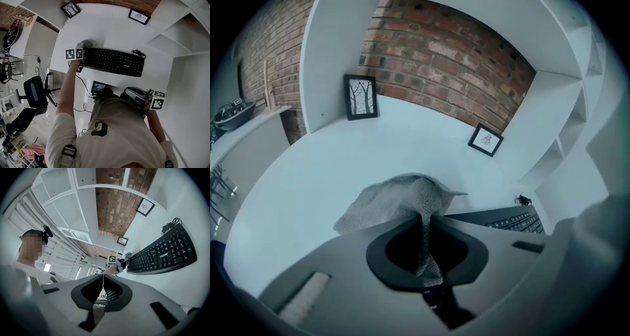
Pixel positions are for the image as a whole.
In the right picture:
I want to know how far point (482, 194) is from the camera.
21.4 cm

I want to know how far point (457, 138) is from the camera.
43.5 cm

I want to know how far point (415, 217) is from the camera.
9.1 cm

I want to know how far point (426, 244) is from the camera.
8.9 cm

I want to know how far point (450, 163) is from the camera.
26.7 cm

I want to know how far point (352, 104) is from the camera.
25.7 cm

